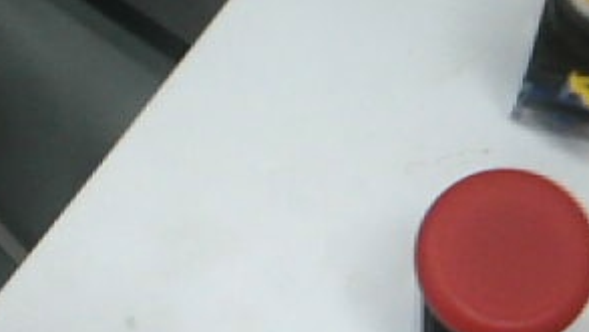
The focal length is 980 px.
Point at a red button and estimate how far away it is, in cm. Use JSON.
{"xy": [505, 238], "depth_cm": 20.3}
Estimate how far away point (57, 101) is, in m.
1.09
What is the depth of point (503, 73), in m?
0.29
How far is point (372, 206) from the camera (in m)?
0.28
